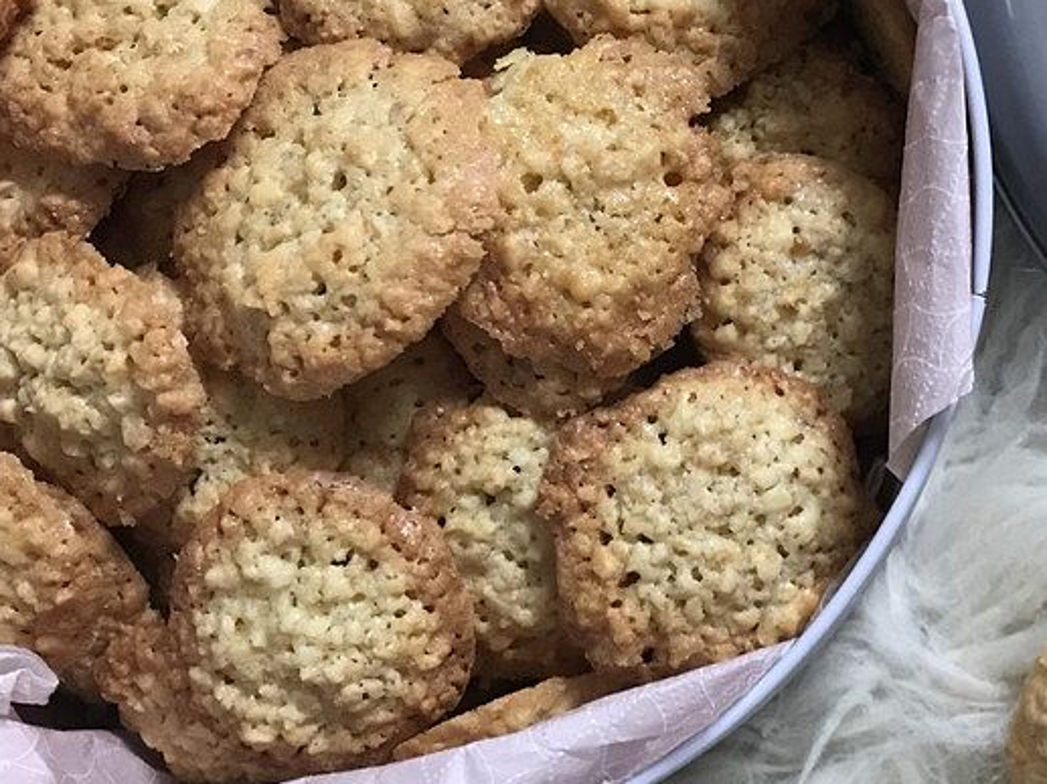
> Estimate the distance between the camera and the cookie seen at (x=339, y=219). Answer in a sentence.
The cookie seen at (x=339, y=219) lies at roughly 14.3 in from the camera.
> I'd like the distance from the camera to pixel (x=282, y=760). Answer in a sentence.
From the lens, pixel (x=282, y=760) is about 14.7 in away.
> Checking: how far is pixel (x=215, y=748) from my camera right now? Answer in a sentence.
Pixel (x=215, y=748) is at a depth of 14.7 in.
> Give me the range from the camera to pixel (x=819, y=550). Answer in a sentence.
Pixel (x=819, y=550) appears at a camera distance of 14.7 in.
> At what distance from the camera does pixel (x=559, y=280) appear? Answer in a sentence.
The camera sees pixel (x=559, y=280) at a depth of 14.3 in.
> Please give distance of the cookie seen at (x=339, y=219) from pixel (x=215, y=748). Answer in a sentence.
The distance from the cookie seen at (x=339, y=219) to pixel (x=215, y=748) is 3.5 in.
